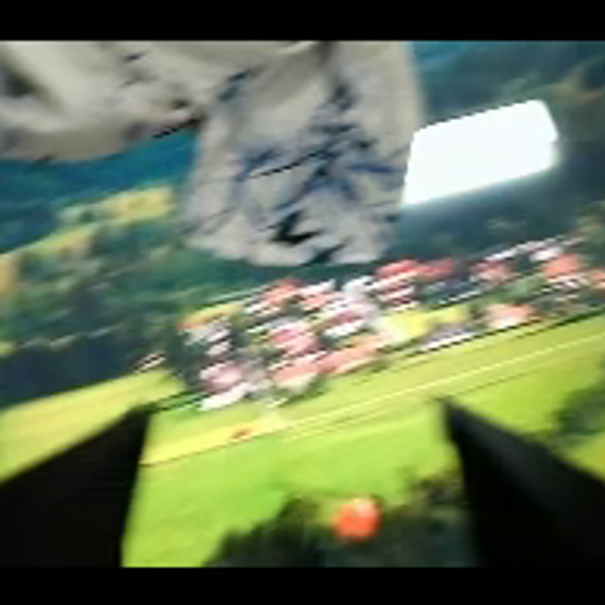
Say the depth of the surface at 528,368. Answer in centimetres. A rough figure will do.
44 centimetres
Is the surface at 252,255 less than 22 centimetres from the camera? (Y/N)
N
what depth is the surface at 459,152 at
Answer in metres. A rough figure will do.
0.48 metres
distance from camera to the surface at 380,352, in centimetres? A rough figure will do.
44 centimetres
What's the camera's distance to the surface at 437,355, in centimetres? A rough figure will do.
44 centimetres
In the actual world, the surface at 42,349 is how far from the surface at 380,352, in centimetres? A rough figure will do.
20 centimetres
